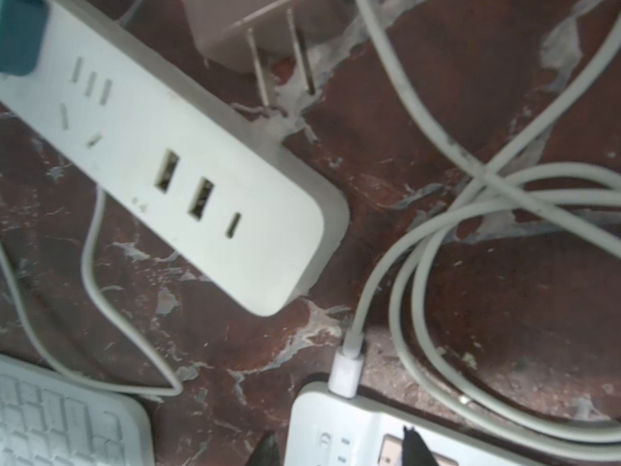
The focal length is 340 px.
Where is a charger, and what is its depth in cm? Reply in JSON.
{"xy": [261, 4], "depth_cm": 8.5}
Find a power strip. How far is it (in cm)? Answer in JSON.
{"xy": [214, 185], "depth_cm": 10.1}
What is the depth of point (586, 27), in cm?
8.7
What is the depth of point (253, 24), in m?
0.09
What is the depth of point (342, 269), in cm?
12.1
